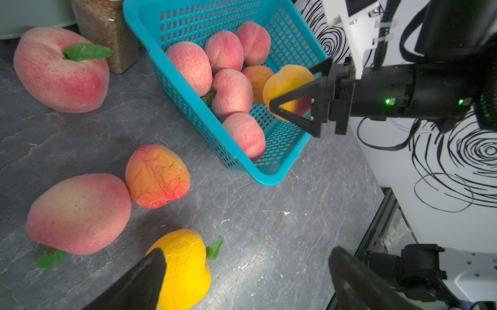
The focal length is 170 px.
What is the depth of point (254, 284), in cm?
27.9
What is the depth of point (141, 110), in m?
0.262
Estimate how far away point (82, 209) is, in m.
0.150
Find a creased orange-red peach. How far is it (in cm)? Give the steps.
Location: (157, 176)
Edge pixels: (142, 146), (167, 203)
Size in the image = √((167 - 142)² + (203 - 146)²) = 62 px
True size ≈ 6.9 cm
Depth = focal length × true size / size in the image = 170 × 6.9 / 62 = 18.9 cm
